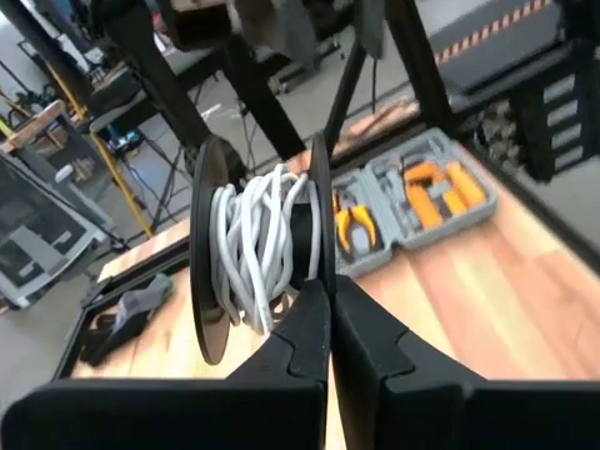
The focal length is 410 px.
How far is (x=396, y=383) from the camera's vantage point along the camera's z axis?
5.6cm

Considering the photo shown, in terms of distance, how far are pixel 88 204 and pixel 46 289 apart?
55.1 centimetres

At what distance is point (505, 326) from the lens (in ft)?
1.226

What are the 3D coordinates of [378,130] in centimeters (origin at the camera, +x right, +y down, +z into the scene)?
(13.9, -16.8, 72.4)

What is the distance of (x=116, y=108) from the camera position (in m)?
0.976

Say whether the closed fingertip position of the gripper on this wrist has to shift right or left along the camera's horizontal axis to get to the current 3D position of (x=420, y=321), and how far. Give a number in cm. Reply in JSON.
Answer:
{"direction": "right", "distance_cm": 11.7}

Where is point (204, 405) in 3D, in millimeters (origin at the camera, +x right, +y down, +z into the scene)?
(-8, 15, 34)

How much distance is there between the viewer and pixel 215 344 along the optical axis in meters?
0.119

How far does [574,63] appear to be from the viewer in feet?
1.990

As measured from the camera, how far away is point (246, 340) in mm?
531

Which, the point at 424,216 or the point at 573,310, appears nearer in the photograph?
the point at 573,310

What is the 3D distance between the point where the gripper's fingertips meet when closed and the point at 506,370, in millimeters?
307

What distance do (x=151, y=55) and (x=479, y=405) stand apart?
58.0cm

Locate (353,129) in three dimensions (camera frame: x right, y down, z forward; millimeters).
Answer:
(103, -187, 795)

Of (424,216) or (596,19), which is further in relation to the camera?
(596,19)

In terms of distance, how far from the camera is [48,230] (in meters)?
2.072

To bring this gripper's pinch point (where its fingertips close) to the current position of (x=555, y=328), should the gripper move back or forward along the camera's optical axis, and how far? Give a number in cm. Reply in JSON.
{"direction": "forward", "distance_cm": 24.1}

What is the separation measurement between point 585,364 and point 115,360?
63.0cm

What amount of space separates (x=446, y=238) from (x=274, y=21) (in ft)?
1.165

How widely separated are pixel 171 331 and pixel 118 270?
307 millimetres

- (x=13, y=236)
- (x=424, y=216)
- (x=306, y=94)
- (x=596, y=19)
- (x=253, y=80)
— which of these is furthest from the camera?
(x=306, y=94)

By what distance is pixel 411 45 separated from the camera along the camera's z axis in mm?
570

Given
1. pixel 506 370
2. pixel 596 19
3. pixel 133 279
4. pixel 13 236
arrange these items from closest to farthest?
pixel 506 370 < pixel 596 19 < pixel 133 279 < pixel 13 236

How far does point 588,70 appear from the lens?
61.0 cm

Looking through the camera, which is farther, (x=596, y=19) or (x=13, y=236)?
(x=13, y=236)

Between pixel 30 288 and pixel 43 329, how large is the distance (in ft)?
2.772

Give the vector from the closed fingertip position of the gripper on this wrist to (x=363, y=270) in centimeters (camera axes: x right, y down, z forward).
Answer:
(7.0, 3.7, 39.5)
